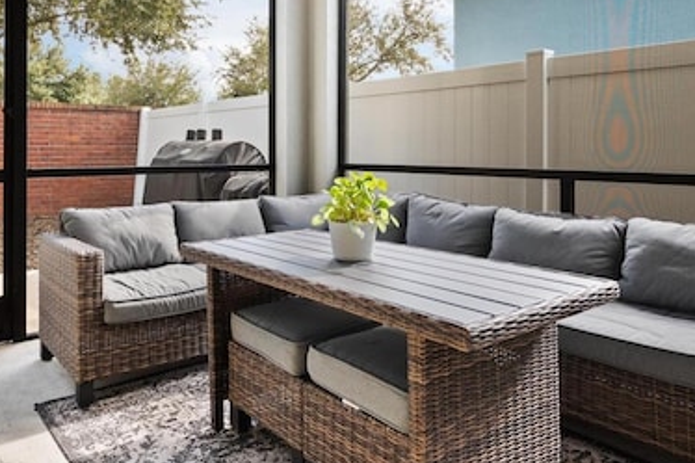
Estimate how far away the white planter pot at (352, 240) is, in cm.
214.8
